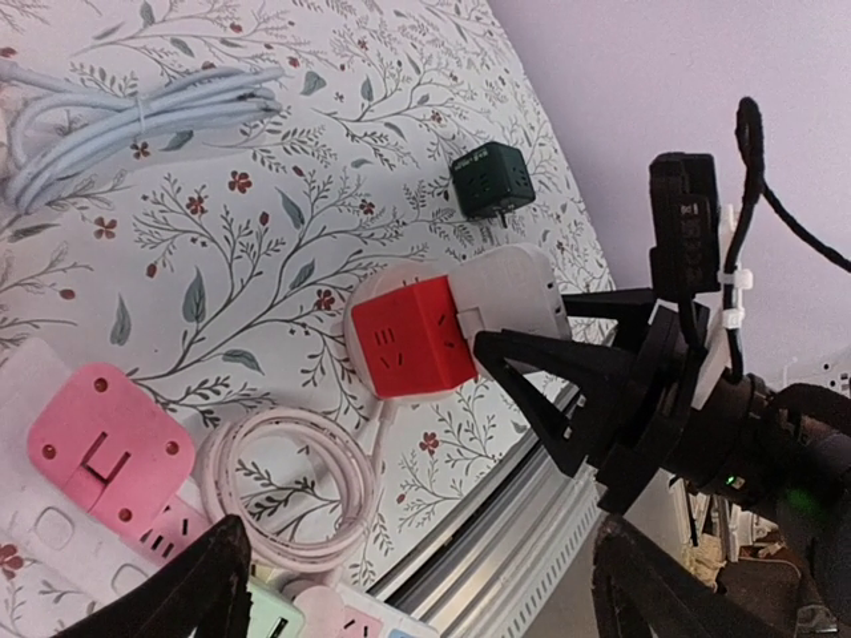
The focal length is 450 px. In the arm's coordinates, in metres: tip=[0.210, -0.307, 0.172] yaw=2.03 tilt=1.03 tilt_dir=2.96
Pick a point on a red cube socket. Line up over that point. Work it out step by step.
Red cube socket: pixel (412, 339)
Spot straight below the gripper: (216, 493)
Error right in the image ≈ 0.086 m
Error up in the image ≈ 0.084 m
Image right, in the arm's axes = (cos(yaw), sin(yaw)) = (cos(2.03), sin(2.03)) = (-0.443, 0.896)
Image up, in the arm's axes = (-sin(yaw), cos(yaw)) = (-0.896, -0.443)
Move = error right · image right + error up · image up = 0.086 · (-0.443, 0.896) + 0.084 · (-0.896, -0.443) = (-0.113, 0.040) m
New position = tip + move = (0.210, -0.307) + (-0.113, 0.040) = (0.097, -0.267) m
Distance to move = √((-0.113)² + 0.040²) = 0.120 m
Lined up before the move (within 0.02 m)? 0.120 ≥ 0.02, so no
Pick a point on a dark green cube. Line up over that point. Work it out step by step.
Dark green cube: pixel (492, 180)
Spot straight below the gripper: (216, 493)
Error right in the image ≈ 0.208 m
Error up in the image ≈ 0.260 m
Image right, in the arm's axes = (cos(yaw), sin(yaw)) = (cos(2.03), sin(2.03)) = (-0.443, 0.896)
Image up, in the arm's axes = (-sin(yaw), cos(yaw)) = (-0.896, -0.443)
Move = error right · image right + error up · image up = 0.208 · (-0.443, 0.896) + 0.260 · (-0.896, -0.443) = (-0.325, 0.071) m
New position = tip + move = (0.210, -0.307) + (-0.325, 0.071) = (-0.115, -0.236) m
Distance to move = √((-0.325)² + 0.071²) = 0.333 m
Lined up before the move (within 0.02 m)? 0.333 ≥ 0.02, so no
